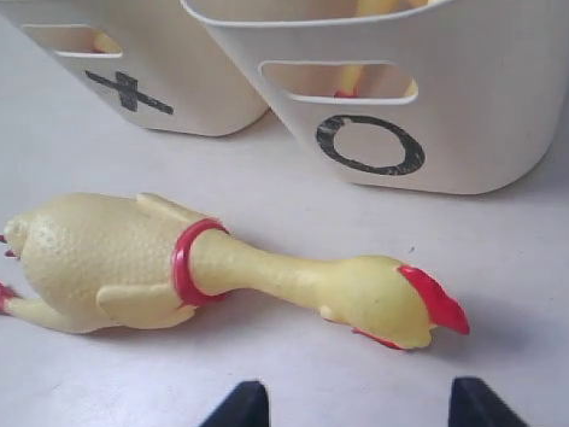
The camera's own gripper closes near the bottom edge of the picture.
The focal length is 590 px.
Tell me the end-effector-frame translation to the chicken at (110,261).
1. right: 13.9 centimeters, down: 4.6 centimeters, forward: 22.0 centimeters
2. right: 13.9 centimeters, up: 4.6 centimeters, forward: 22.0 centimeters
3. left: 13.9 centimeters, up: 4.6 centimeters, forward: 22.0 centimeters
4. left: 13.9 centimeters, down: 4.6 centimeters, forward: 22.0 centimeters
4
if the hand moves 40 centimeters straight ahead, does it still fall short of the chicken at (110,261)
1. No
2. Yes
1
